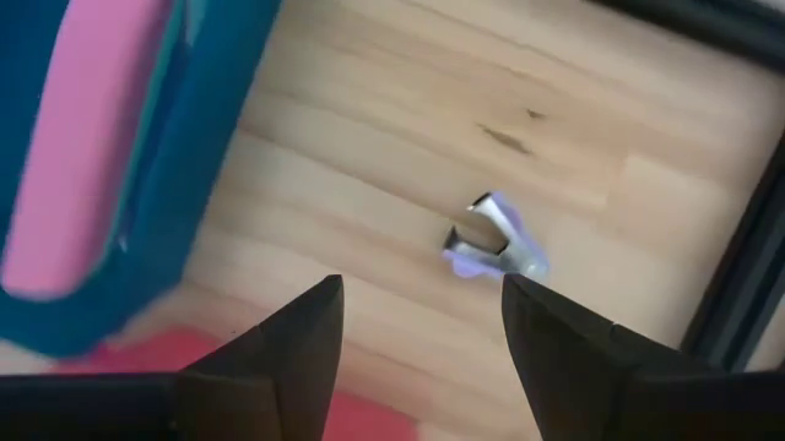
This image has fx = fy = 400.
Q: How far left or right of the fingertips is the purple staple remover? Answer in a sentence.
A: For the fingers to line up with the purple staple remover, the hand should shift 5.7 cm to the right.
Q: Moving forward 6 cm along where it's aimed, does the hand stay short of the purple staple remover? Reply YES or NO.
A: YES
